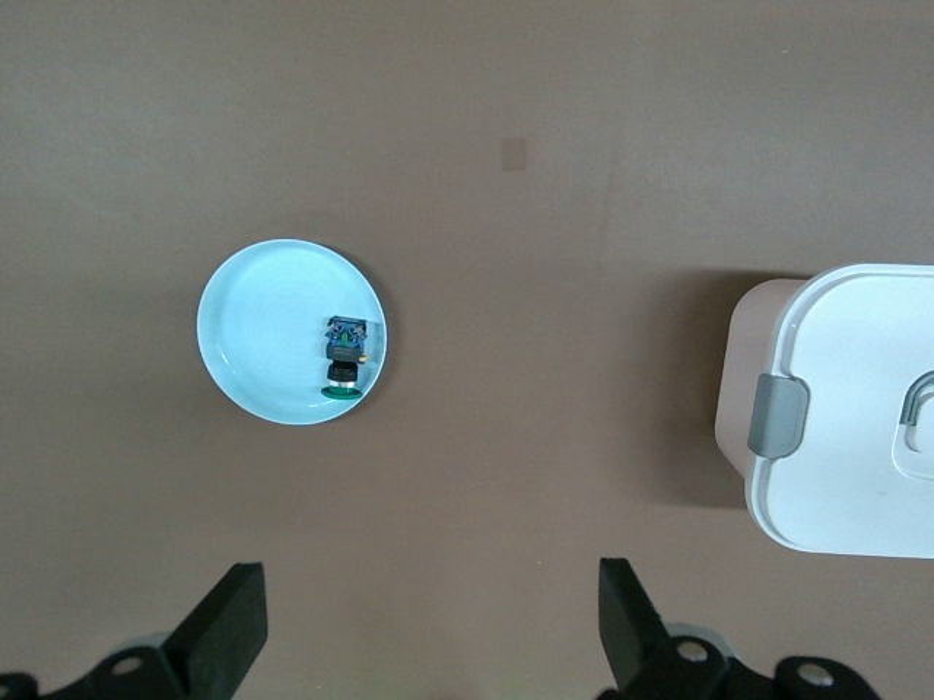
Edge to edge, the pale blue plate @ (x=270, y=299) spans 18.5 cm.
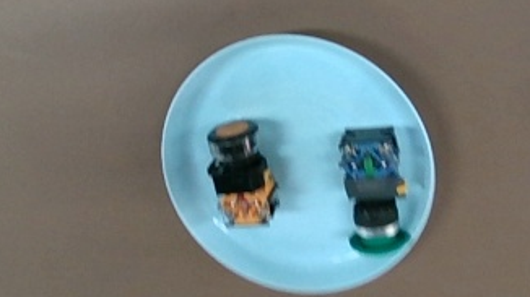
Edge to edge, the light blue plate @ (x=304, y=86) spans 18.6 cm.
